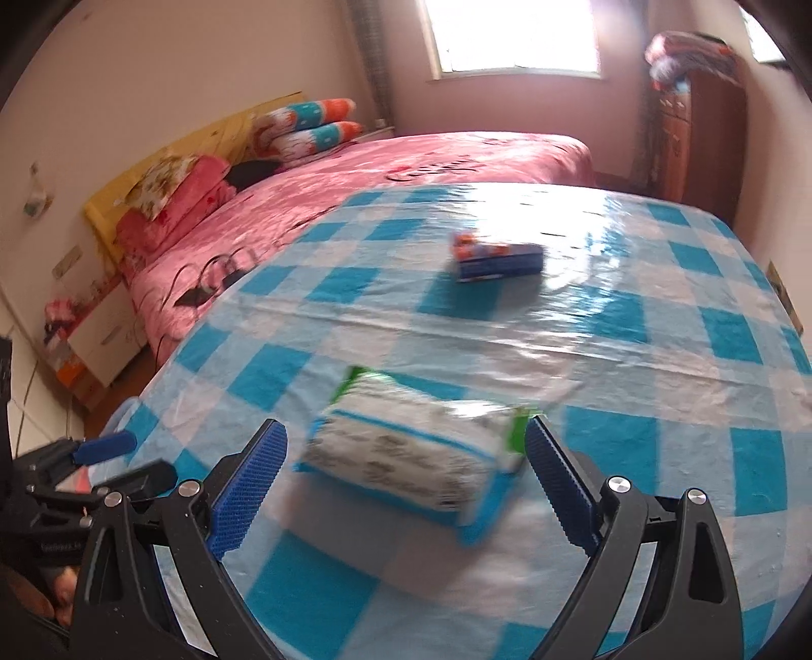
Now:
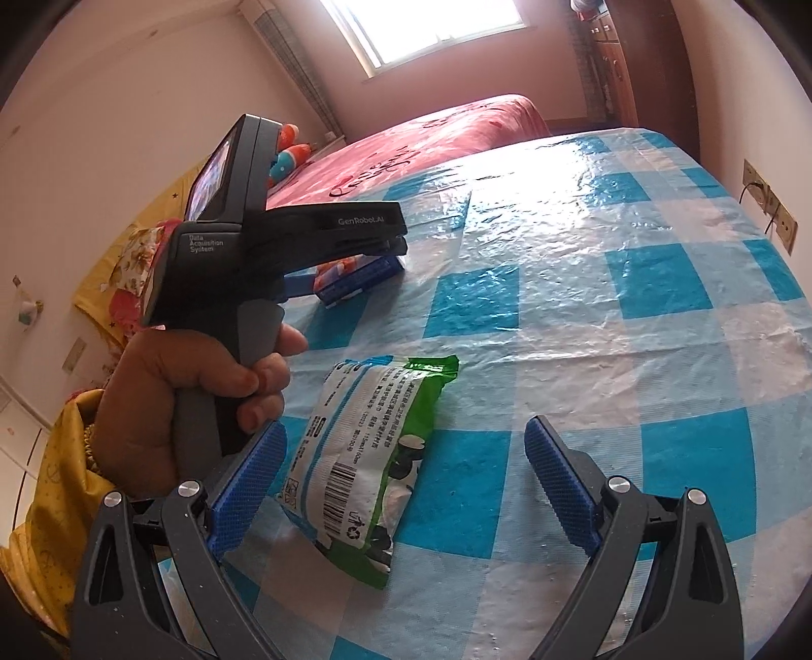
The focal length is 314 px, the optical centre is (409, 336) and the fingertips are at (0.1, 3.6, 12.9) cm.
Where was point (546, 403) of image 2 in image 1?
[677, 402]
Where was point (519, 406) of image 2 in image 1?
[661, 401]
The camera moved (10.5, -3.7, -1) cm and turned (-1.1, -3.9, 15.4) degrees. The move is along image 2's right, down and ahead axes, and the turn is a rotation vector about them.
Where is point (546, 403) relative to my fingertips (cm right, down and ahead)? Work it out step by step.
Same point in image 1: (677, 402)
Lens distortion: too large to triangulate
Depth ~ 12.6 cm
Right of the camera ~ 6.0 cm
Down from the camera ~ 3.0 cm
From the fingertips = (right, down, depth) - fingertips = (6.0, 3.0, 12.6) - (0.1, 3.6, 12.9) = (5.9, -0.6, -0.3) cm
Would the fingertips close on that exact spot? no
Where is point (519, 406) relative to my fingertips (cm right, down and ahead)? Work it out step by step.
Same point in image 1: (661, 401)
Lens distortion: too large to triangulate
Depth ~ 13.1 cm
Right of the camera ~ 4.9 cm
Down from the camera ~ 3.1 cm
From the fingertips = (right, down, depth) - fingertips = (4.9, 3.1, 13.1) - (0.1, 3.6, 12.9) = (4.8, -0.5, 0.2) cm
Would the fingertips close on that exact spot? maybe
